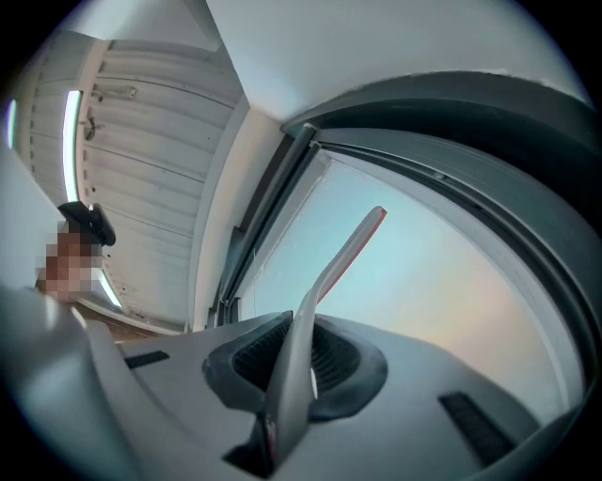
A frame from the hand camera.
In this image, the depth of the spot at pixel column 376, row 253 is roughly 19.2 cm.
The picture puts the spot at pixel column 425, row 201 at a depth of 13.1 cm.
The camera sees the spot at pixel column 298, row 116 at a depth of 43.0 cm.
